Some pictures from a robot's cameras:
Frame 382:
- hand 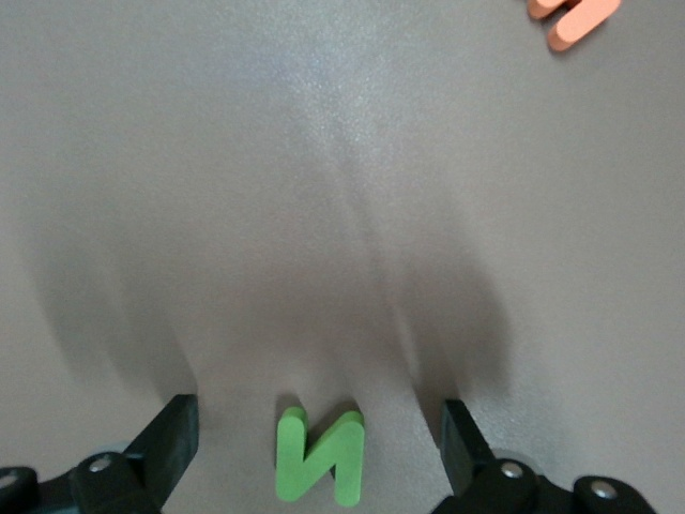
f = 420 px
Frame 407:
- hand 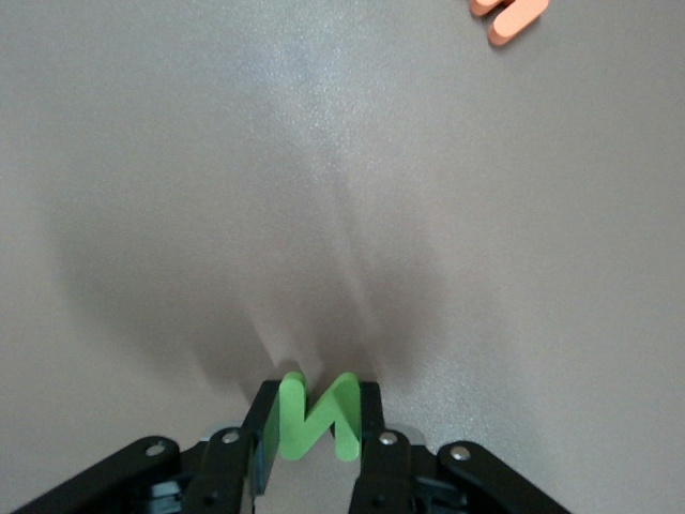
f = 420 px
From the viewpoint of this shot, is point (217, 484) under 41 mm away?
nope
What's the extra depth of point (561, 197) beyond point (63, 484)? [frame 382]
Point (561, 197) is 33 mm farther back.
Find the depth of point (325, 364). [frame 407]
Depth: 157 mm.
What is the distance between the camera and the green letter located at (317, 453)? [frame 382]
141 mm from the camera.
